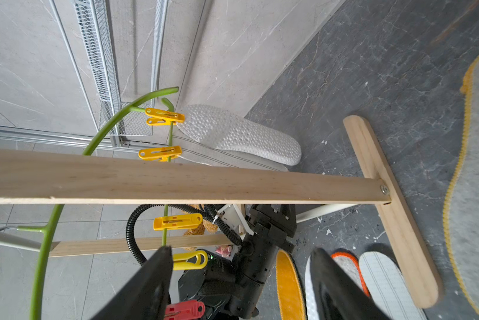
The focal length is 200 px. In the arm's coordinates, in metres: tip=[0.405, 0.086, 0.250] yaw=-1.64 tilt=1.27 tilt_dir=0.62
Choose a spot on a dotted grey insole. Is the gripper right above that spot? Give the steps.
Dotted grey insole: at (240, 137)
Spot straight below the gripper: (461, 242)
Offset right in the picture ≈ -0.162 m
Offset up in the picture ≈ 0.129 m
Picture right, in the arm's axes = (cos(yaw), sin(yaw)) = (cos(-1.64), sin(-1.64)) = (-0.069, -0.998)
Picture up, in the arm's axes = (-sin(yaw), cos(yaw)) = (0.998, -0.069)
Move = offset right × picture right + offset up × picture up = -0.162 × (-0.069, -0.998) + 0.129 × (0.998, -0.069) = (0.140, 0.153) m
Goal = tip + move = (0.405, 0.086) + (0.140, 0.153) = (0.545, 0.239) m
Distance to move = √(0.140² + 0.153²) = 0.207 m
Lined up (within 0.02 m)? 0.207 ≥ 0.02, so no
